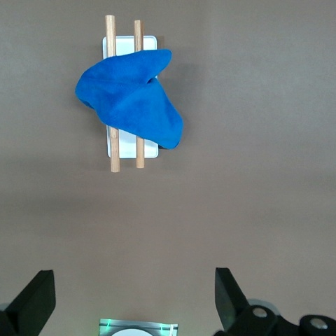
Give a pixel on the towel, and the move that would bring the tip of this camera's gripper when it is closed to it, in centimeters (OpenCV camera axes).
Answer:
[130, 105], offset (-4.0, -16.2, 26.1)

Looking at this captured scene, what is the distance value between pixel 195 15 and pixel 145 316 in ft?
2.231

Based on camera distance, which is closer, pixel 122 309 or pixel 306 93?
pixel 306 93

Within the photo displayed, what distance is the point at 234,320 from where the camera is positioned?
114 mm

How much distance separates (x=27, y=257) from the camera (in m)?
0.610

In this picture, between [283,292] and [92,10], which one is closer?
[92,10]

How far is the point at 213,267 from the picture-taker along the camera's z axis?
636 mm

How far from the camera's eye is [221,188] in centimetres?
59.8

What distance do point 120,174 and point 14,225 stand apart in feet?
0.898

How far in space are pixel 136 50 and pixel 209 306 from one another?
1.935 ft

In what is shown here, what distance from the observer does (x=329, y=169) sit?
1.967 feet

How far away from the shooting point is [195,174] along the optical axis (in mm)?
589

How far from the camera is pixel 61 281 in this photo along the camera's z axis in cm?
62.7

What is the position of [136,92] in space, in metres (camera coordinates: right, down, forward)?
(-0.050, -0.117, 0.423)

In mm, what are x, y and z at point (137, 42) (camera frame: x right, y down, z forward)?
(-48, -199, 428)

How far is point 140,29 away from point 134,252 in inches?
18.06

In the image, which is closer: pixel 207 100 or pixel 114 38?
pixel 114 38

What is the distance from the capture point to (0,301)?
63.1 cm
